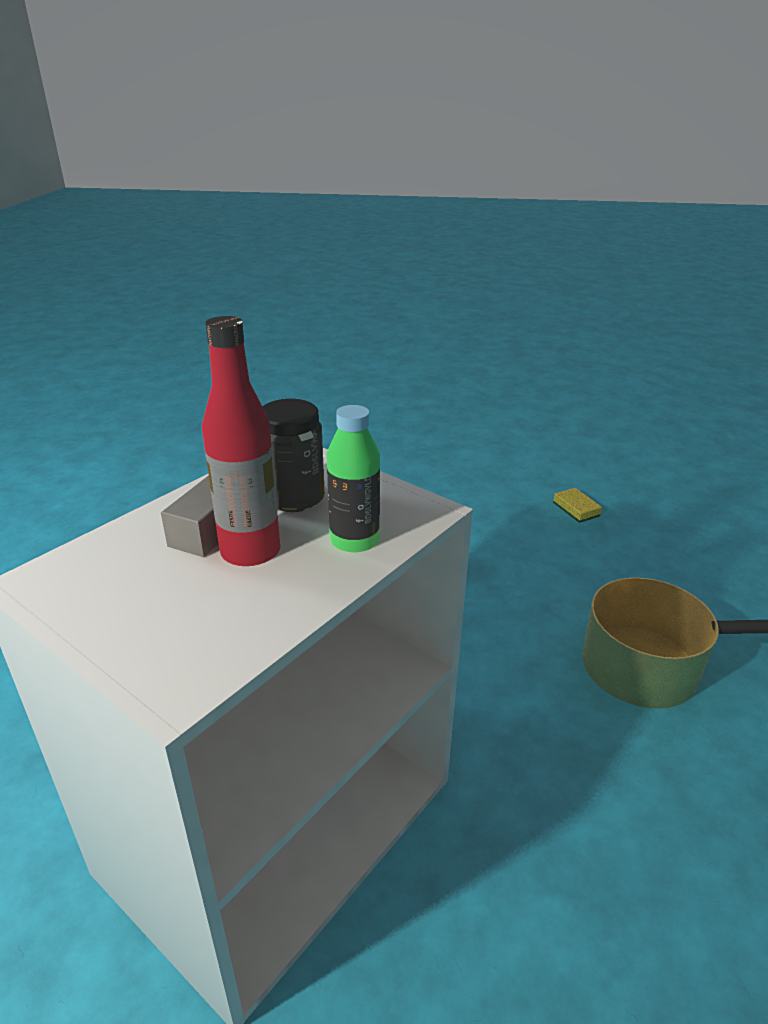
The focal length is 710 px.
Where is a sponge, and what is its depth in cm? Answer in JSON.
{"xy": [577, 505], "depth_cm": 161.2}
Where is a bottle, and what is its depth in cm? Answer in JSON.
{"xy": [353, 482], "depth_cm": 66.0}
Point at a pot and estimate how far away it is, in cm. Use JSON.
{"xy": [652, 631], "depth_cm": 129.7}
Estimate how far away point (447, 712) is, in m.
0.937
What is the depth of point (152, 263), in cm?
348.8
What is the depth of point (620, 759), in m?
1.067
